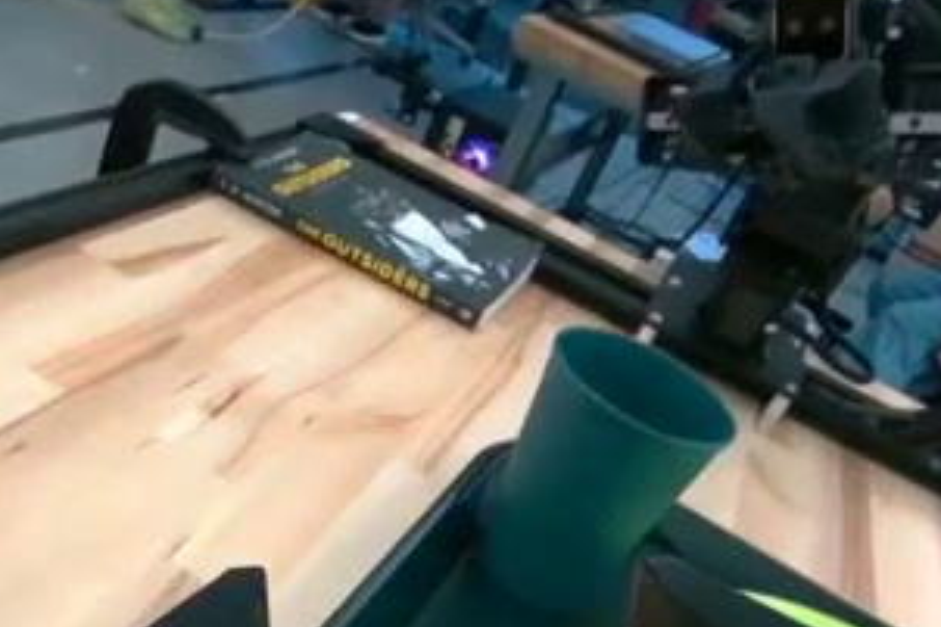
Query: If sunlight bounced off a mirror at the black book and landed on the dark green cup, which way in the frame would the reflected light travel, left or right?
Result: Right
Query: If the camera pans steadily, which direction, left or right, makes the dark green cup drop out of view soonest?
Result: Left
Query: Turn the image upside down: which of the black book or the dark green cup would now appear higher?
Result: The dark green cup
